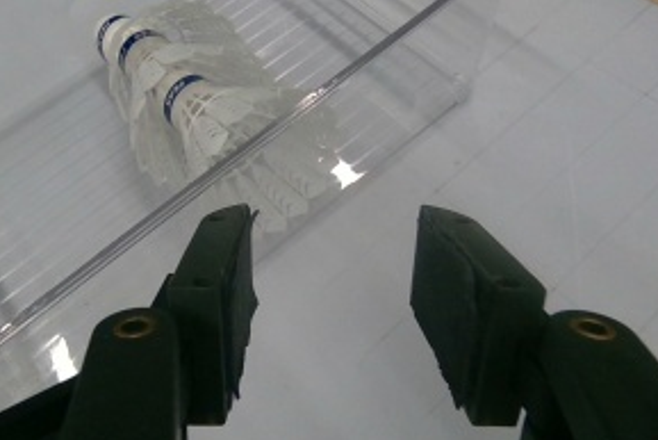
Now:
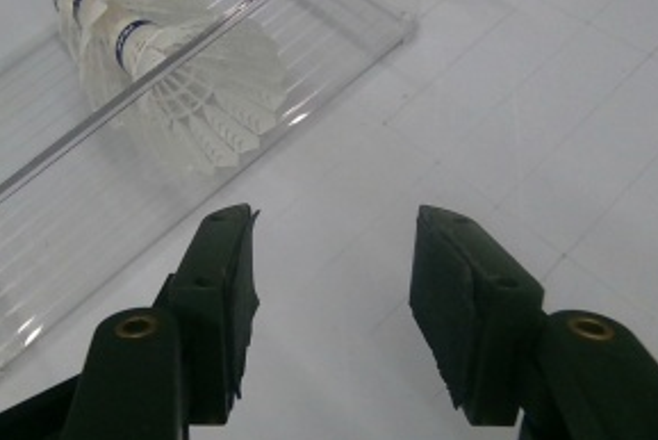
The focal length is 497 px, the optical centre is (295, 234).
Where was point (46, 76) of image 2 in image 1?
[85, 119]
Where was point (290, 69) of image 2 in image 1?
[339, 127]
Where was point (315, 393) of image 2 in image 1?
out of view
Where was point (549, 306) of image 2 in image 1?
hidden
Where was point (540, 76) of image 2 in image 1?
[598, 149]
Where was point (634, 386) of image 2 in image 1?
on the gripper
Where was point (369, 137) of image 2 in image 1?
hidden
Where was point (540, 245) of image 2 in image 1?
hidden
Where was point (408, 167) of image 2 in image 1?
hidden
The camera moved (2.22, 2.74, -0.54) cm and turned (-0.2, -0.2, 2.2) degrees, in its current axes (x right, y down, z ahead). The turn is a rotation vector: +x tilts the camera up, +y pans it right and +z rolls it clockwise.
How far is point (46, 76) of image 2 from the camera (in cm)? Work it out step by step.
Same point in image 1: (85, 119)
Lens distortion: small
Corrected for the turn = (85, 119) rotated by (0.2, 0.2, -2.2) degrees = (83, 125)
Parallax in y = 125 − 76 = 49 px
Pixels from centre = 125 − 234 = -109 px
Depth = (focal length × move down − pixels from centre × move ahead) ÷ parallax = (497 × 2.74 − (-109) × (-0.54)) ÷ 49 = (1361.78 − 58.86) ÷ 49 = 1302.92 ÷ 49 = 26.6 cm
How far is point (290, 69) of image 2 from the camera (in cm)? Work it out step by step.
Same point in image 1: (339, 127)
Lens distortion: small
Corrected for the turn = (339, 127) rotated by (0.2, 0.2, -2.2) degrees = (337, 124)
Parallax in y = 124 − 69 = 55 px
Pixels from centre = 124 − 234 = -110 px
Depth = (focal length × move down − pixels from centre × move ahead) ÷ parallax = (497 × 2.74 − (-110) × (-0.54)) ÷ 55 = (1361.78 − 59.4) ÷ 55 = 1302.38 ÷ 55 = 23.7 cm
